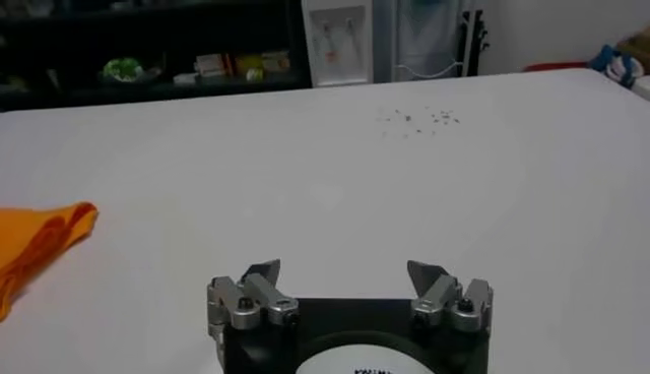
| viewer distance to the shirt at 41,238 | 34.7 centimeters. |
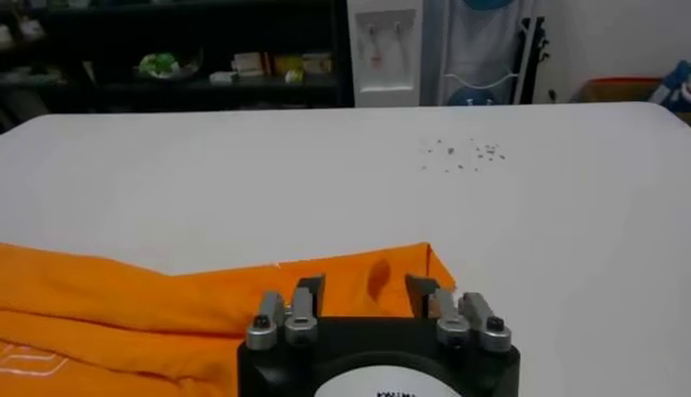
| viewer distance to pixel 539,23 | 157.4 centimeters. |
